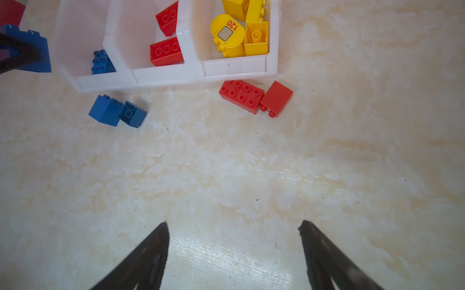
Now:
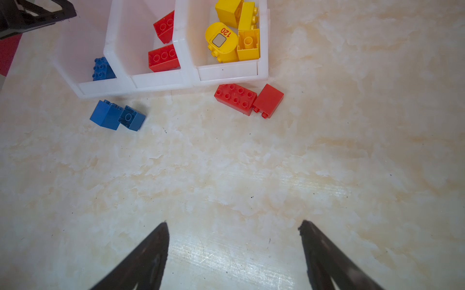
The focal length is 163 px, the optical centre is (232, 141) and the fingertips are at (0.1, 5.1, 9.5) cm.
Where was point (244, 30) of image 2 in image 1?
[252, 23]
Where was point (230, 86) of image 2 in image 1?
[236, 83]
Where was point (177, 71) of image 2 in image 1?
[180, 65]
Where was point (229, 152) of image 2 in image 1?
[234, 152]
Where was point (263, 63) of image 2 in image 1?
[272, 59]
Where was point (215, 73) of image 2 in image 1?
[221, 69]
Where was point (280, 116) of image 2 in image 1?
[288, 115]
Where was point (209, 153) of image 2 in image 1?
[213, 153]
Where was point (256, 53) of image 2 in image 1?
[265, 48]
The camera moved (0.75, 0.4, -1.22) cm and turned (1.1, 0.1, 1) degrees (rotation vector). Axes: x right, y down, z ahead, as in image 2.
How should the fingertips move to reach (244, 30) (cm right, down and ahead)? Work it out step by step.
Same point in image 1: (252, 23)
Lens distortion: small
Corrected for the turn = (252, 23) rotated by (-1.1, -0.1, -1) degrees = (249, 27)
Disparity in x = 249 - 244 = 5 px, too small to triangulate
Estimated depth ≈ 24.6 cm
Right of the camera ≈ 1.7 cm
Down from the camera ≈ -15.6 cm
Offset = (right, down, depth) - fingertips = (1.7, -15.6, 24.6) - (0.1, 5.1, 9.5) = (1.6, -20.7, 15.1) cm
Between the fingers? no
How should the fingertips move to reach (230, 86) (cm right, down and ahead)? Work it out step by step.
Same point in image 1: (236, 83)
Lens distortion: small
Corrected for the turn = (236, 83) rotated by (-1.1, -0.1, -1) degrees = (235, 86)
Disparity in x = 235 - 230 = 5 px, too small to triangulate
Estimated depth ≈ 26.0 cm
Right of the camera ≈ -0.4 cm
Down from the camera ≈ -8.1 cm
Offset = (right, down, depth) - fingertips = (-0.4, -8.1, 26.0) - (0.1, 5.1, 9.5) = (-0.5, -13.2, 16.5) cm
Between the fingers? no
